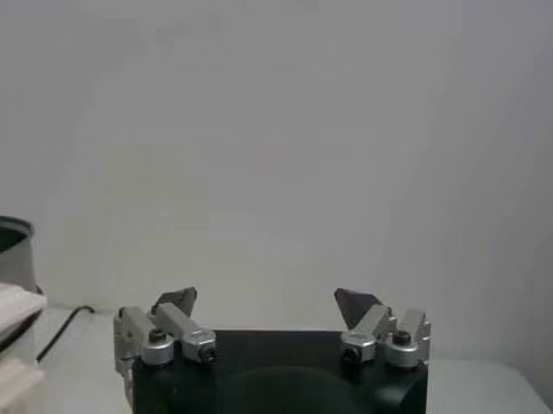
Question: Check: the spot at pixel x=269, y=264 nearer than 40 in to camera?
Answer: yes

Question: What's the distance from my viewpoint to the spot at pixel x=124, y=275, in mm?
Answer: 608

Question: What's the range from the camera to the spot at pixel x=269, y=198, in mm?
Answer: 542

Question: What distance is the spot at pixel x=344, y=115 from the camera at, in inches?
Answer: 19.8

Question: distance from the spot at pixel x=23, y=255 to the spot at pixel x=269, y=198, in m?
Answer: 0.326

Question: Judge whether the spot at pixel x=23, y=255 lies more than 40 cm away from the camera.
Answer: no

